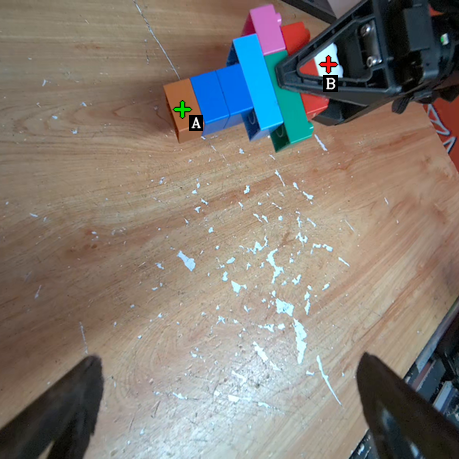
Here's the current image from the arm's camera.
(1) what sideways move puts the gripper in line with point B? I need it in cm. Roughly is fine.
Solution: right 8 centimeters
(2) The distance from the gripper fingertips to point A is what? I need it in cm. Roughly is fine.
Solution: 17 centimeters
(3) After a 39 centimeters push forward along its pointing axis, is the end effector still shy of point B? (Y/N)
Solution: N
